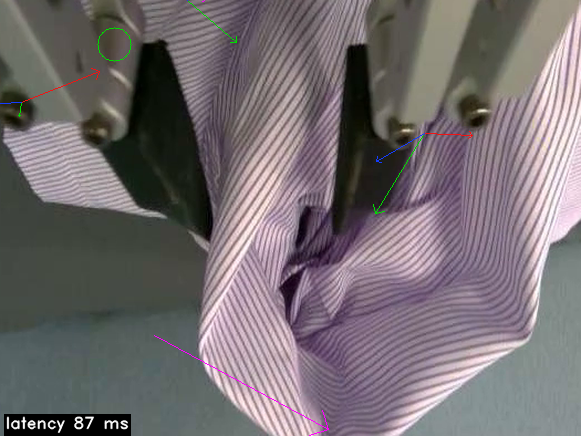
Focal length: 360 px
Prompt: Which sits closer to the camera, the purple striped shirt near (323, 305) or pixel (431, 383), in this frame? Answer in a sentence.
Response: Pixel (431, 383) is in front.

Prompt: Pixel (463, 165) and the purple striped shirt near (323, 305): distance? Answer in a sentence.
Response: It comes to 7.7 centimetres.

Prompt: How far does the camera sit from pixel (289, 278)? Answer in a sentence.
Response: It's roughly 17.2 centimetres from the lens.

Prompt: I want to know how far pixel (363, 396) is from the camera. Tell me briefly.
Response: 14.7 centimetres from the camera.

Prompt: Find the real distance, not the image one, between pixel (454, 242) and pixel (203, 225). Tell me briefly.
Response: 10.6 centimetres

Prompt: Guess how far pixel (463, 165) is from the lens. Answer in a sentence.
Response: I'd say 14.7 centimetres.

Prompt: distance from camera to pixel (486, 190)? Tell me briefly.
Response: Looks like 14.0 centimetres.

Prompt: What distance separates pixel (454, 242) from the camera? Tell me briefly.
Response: 15.4 centimetres from the camera.

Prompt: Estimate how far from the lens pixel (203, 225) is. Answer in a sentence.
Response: It's about 14.1 centimetres away.

